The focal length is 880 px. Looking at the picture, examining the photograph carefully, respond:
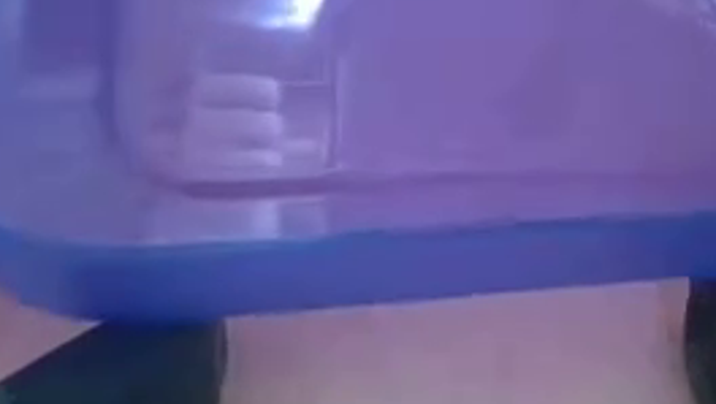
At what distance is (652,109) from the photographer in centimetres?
14.3

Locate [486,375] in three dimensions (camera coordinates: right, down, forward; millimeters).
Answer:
(17, 22, 114)

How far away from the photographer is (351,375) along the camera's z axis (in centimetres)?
11.4

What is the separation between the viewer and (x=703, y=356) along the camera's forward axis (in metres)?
0.104

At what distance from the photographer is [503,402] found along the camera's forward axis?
0.365ft

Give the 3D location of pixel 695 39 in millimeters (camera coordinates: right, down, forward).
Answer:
(60, -29, 153)

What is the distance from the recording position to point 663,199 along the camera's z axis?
13.2 centimetres

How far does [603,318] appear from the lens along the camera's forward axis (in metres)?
0.119

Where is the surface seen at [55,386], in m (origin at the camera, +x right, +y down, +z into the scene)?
(-0.025, 0.015, 0.074)

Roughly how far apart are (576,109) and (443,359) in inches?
2.03

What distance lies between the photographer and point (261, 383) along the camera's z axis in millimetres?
113

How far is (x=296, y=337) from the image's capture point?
11.7 cm

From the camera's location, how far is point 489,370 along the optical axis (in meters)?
0.114
